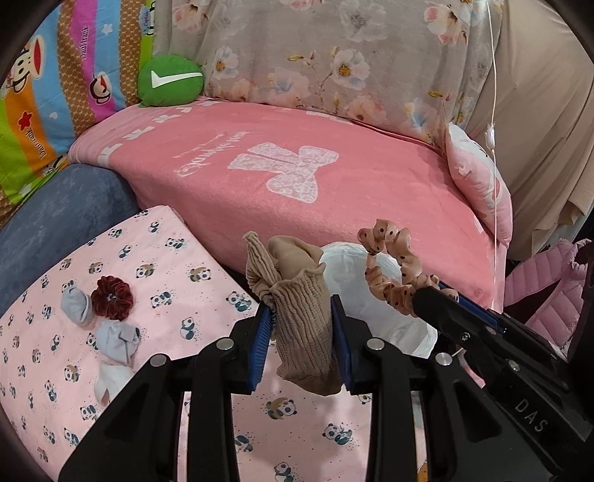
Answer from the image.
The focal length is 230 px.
Measured from the camera, the green cushion at 169,79 sits behind the bag at 386,318 by 0.299 m.
The dark red scrunchie at 111,296 appears at a camera distance of 0.245 m.
Depth-wise, of the pink blanket at 297,178 and the tan ribbed sock at 303,326, the nearer is the tan ribbed sock.
As for the spot at 325,238 and the panda sheet at 156,267, the farther away is the spot at 325,238.
By my estimate, the spot at 379,334 is 0.455 m from the camera.
The direct distance between the panda sheet at 156,267 and the green cushion at 169,79 works out to 0.993 m.
The camera sees the spot at 385,297 at a depth of 0.137 m.
